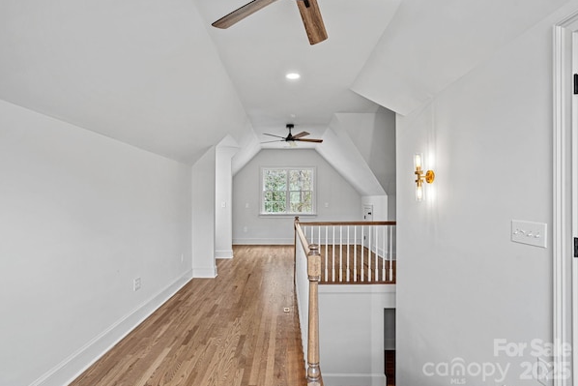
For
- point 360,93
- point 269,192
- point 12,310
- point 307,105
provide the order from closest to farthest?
point 12,310 → point 360,93 → point 307,105 → point 269,192

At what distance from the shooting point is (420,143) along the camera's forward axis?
3466 mm

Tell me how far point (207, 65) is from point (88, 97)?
1.13m

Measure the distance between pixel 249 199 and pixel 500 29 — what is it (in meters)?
8.24

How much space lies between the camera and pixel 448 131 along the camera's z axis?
9.34 ft

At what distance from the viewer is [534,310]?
189 centimetres

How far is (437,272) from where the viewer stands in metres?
3.06

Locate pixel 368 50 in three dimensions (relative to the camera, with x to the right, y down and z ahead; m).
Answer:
(0.74, -1.32, 3.22)

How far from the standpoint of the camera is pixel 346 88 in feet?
14.3

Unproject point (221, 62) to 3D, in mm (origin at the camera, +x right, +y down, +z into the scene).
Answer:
(-677, -1316, 3488)

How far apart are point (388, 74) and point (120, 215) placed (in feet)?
9.90

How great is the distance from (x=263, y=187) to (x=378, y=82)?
6503mm

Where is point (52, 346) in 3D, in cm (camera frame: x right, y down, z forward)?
(-168, 109, 247)

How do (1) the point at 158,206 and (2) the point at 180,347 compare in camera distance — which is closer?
(2) the point at 180,347

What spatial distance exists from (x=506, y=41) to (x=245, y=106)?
3.88m

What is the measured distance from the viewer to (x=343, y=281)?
465 centimetres

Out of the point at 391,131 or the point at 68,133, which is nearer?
the point at 68,133

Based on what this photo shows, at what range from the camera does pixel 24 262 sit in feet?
7.24

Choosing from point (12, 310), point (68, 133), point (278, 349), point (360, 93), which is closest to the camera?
point (12, 310)

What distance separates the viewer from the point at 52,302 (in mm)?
2478

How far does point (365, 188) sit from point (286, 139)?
269 cm

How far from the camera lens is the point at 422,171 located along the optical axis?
3409 mm

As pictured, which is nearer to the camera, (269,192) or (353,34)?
(353,34)
